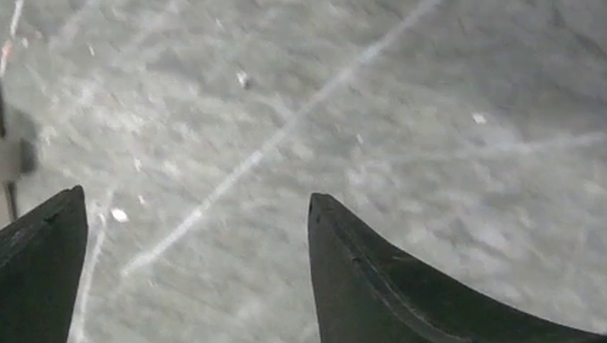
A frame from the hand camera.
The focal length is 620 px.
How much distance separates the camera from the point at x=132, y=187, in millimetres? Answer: 298 mm
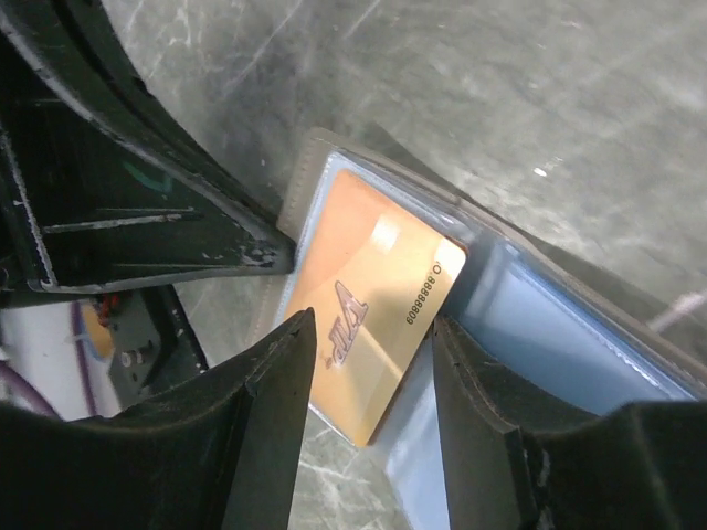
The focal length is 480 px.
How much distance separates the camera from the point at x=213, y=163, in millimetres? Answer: 178 mm
